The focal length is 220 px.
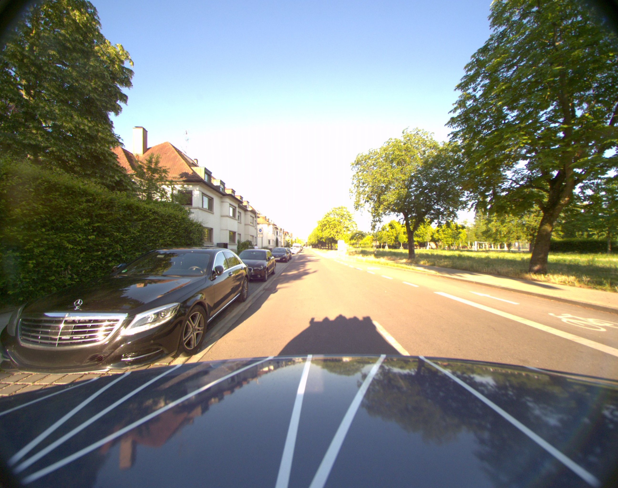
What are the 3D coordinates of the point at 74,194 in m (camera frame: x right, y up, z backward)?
(-5.83, 1.29, -5.37)

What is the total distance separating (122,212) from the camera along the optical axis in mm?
7088

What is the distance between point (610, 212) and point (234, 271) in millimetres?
14301

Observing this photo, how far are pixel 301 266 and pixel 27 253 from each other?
14.1 m

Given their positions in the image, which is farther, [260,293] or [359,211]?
[359,211]

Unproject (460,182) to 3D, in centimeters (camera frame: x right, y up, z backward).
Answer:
(973, 414, -1405)

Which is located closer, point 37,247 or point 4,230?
point 4,230

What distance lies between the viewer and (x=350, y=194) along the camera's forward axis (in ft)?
64.8

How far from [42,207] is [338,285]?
28.4 feet

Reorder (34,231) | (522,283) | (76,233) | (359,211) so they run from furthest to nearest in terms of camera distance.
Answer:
(359,211)
(522,283)
(76,233)
(34,231)

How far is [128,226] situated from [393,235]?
80134 mm

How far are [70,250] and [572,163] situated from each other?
50.0 feet

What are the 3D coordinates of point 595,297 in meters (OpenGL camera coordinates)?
(7.77, -1.39, -5.92)

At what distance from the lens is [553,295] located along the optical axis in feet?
20.2

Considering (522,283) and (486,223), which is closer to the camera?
(522,283)

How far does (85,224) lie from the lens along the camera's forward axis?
5.64 meters

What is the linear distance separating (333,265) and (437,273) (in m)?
8.21

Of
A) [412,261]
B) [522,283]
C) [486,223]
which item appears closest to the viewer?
[522,283]

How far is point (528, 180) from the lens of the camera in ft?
33.4

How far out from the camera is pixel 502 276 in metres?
9.33

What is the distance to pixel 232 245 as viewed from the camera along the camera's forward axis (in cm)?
2488

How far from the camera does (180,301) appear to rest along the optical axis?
3009mm

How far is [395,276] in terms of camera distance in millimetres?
11282
